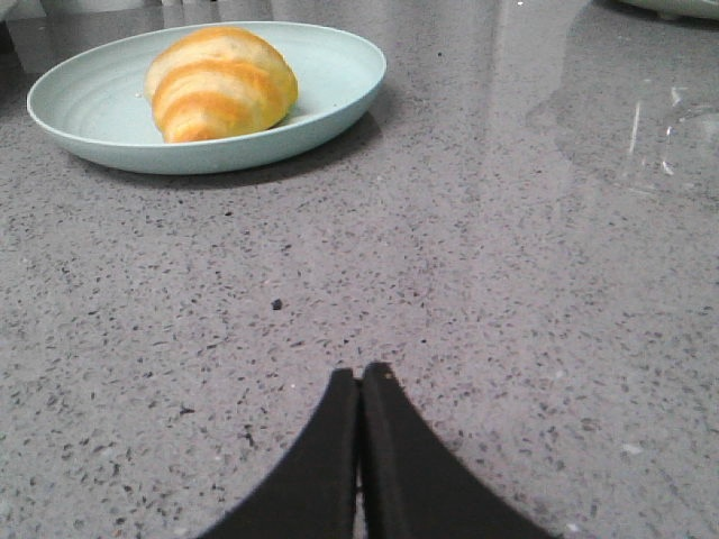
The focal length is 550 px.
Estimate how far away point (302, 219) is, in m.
0.244
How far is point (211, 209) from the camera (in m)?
0.254
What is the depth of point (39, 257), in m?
0.228
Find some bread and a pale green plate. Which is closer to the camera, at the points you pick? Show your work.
Bread: pixel (219, 84), depth ≈ 28.0 cm
Pale green plate: pixel (337, 79), depth ≈ 36.4 cm
Depths: 28.0 < 36.4
Closer: bread
